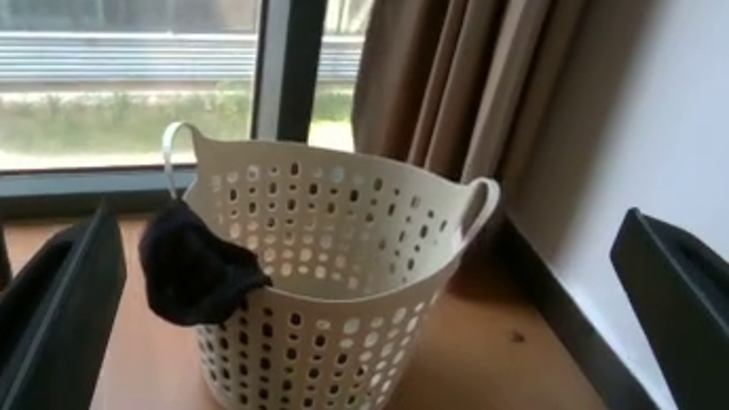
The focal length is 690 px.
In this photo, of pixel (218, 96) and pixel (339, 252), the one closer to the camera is pixel (339, 252).
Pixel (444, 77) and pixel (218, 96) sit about 0.5 m from each other.
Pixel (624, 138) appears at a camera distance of 1.2 m.
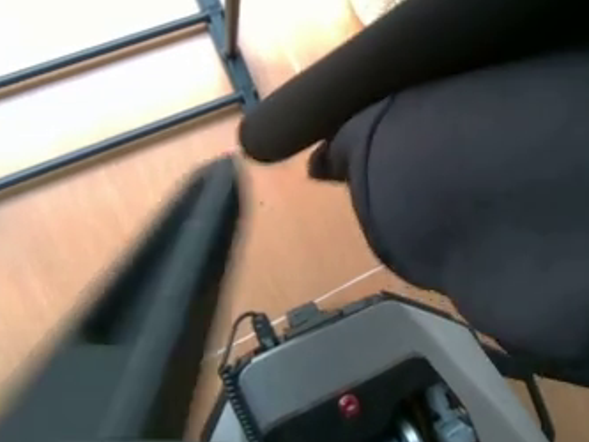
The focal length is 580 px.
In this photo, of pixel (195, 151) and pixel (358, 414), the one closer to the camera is pixel (358, 414).
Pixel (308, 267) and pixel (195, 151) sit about 0.3 m from each other.
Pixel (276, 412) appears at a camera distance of 0.8 m.
